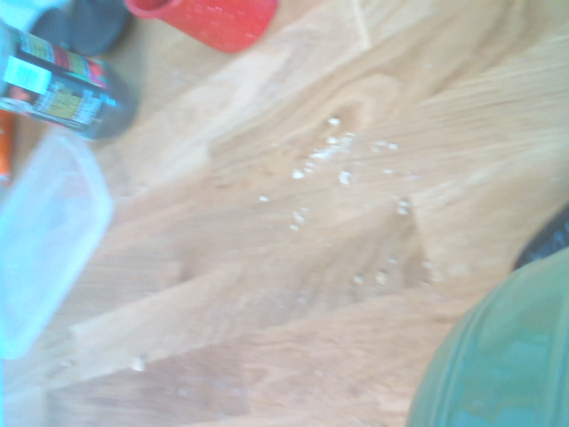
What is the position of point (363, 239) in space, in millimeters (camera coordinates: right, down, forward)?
(48, 15, 328)

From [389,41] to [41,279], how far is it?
0.41 meters

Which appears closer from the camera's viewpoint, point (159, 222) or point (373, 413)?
point (373, 413)

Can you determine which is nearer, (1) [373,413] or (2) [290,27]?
(1) [373,413]

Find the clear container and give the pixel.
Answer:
(44, 241)

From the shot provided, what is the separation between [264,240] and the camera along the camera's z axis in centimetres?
37.6

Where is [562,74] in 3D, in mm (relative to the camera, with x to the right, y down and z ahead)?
(140, -71, 274)

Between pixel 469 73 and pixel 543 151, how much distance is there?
62 mm

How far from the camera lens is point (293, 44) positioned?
385 mm

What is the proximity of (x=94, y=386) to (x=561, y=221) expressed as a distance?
39.0cm

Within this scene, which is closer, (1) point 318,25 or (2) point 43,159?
(1) point 318,25

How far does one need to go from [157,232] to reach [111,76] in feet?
0.48

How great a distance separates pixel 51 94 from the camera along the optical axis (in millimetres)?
430

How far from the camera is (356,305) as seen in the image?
12.76 inches

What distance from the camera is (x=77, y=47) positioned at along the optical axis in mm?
552

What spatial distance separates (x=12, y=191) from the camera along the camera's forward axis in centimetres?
61.7

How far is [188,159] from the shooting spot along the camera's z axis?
1.432 feet

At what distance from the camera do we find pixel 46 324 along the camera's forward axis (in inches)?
20.80
